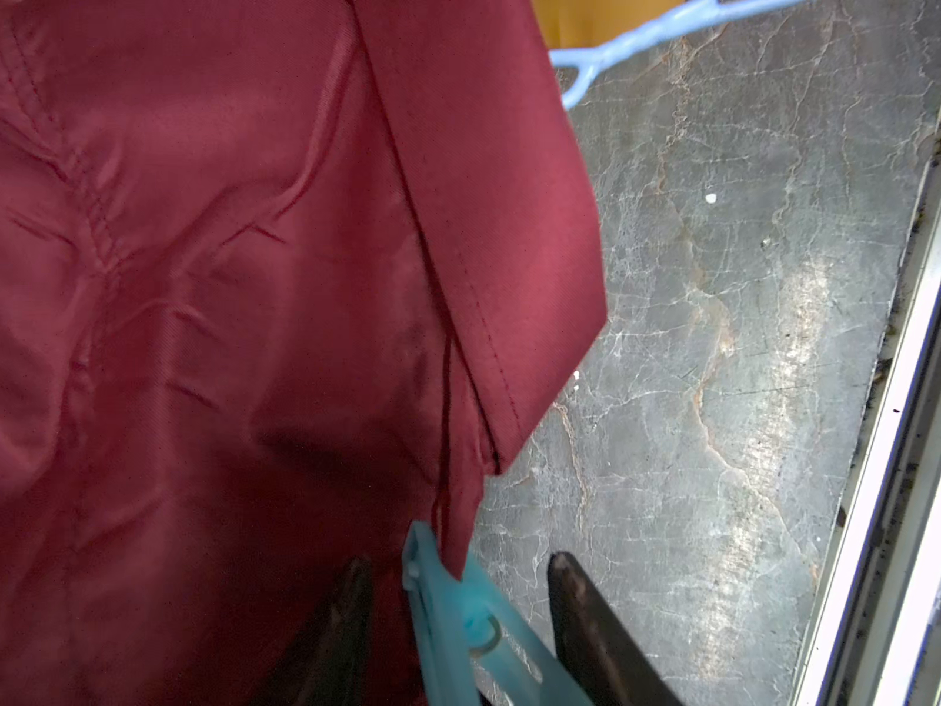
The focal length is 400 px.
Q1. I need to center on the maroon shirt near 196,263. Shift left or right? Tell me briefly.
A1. Relative to my fingers, the maroon shirt near 196,263 is on my left.

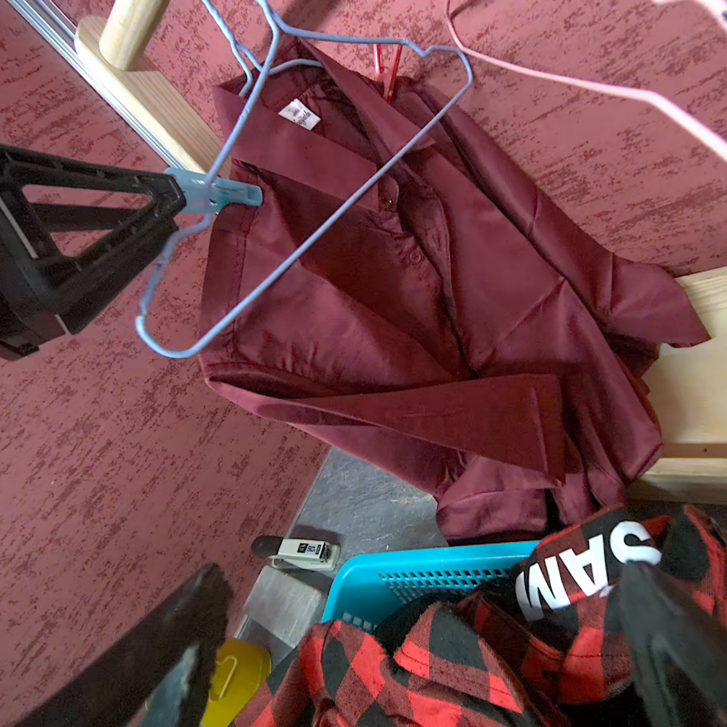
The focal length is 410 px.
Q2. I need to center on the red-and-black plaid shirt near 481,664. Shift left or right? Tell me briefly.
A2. Relative to my fingers, the red-and-black plaid shirt near 481,664 is on my right.

